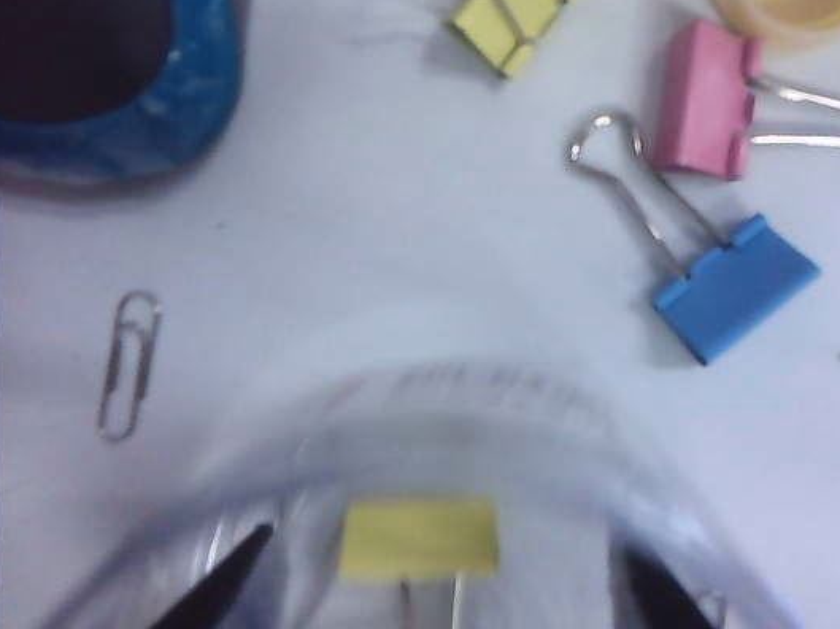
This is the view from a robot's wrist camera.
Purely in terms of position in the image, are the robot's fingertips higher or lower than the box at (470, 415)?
In the image, the robot's fingertips appear lower than the box at (470, 415).
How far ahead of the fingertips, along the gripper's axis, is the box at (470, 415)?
38 mm ahead.
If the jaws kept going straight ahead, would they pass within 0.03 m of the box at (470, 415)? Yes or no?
Yes.
